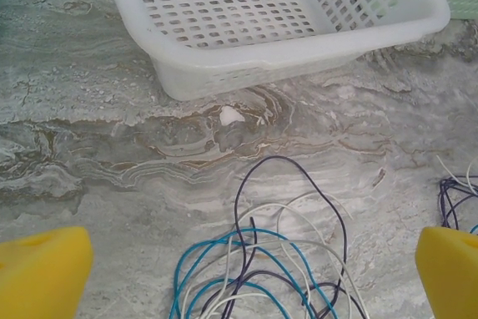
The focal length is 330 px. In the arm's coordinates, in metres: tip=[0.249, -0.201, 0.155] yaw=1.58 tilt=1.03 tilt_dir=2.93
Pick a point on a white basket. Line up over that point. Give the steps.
White basket: at (233, 5)
Where the gripper would land: (180, 285)
Offset right in the image ≈ 0.024 m
Offset up in the image ≈ 0.255 m
Image right, in the arm's axes = (cos(yaw), sin(yaw)) = (cos(1.58), sin(1.58)) = (-0.009, 1.000)
Image up, in the arm's axes = (-sin(yaw), cos(yaw)) = (-1.000, -0.009)
Move = offset right · image right + offset up · image up = 0.024 · (-0.009, 1.000) + 0.255 · (-1.000, -0.009) = (-0.255, 0.022) m
Target = tip + move = (0.249, -0.201) + (-0.255, 0.022) = (-0.006, -0.179) m
Distance to move = √((-0.255)² + 0.022²) = 0.256 m
Already lined up (within 0.02 m)? 0.256 ≥ 0.02, so no
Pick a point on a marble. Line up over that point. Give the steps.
Marble: at (86, 144)
Where the gripper would land: (180, 285)
Offset right in the image ≈ -0.074 m
Offset up in the image ≈ 0.087 m
Image right, in the arm's axes = (cos(yaw), sin(yaw)) = (cos(1.58), sin(1.58)) = (-0.009, 1.000)
Image up, in the arm's axes = (-sin(yaw), cos(yaw)) = (-1.000, -0.009)
Move = offset right · image right + offset up · image up = -0.074 · (-0.009, 1.000) + 0.087 · (-1.000, -0.009) = (-0.086, -0.075) m
Target = tip + move = (0.249, -0.201) + (-0.086, -0.075) = (0.163, -0.276) m
Distance to move = √((-0.086)² + (-0.075)²) = 0.114 m
Already lined up (within 0.02 m)? 0.114 ≥ 0.02, so no
